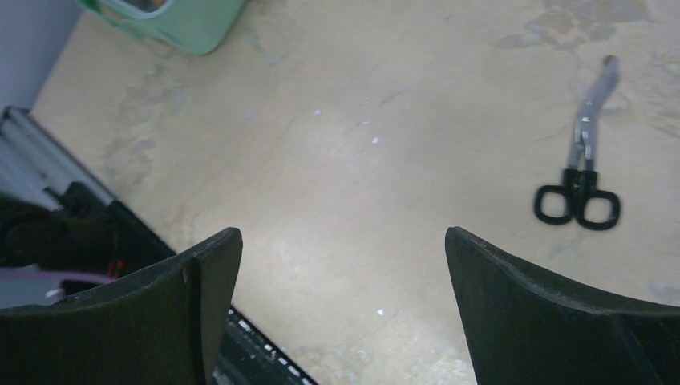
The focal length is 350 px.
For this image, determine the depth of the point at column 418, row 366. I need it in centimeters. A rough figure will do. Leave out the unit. 32
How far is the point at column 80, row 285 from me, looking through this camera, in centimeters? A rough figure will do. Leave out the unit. 44
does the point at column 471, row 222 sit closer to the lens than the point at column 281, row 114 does Yes.
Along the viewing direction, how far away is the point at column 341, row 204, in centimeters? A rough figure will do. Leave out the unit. 35
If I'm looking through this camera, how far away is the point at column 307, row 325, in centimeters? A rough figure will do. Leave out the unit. 35
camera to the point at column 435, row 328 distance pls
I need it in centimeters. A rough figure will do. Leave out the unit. 31
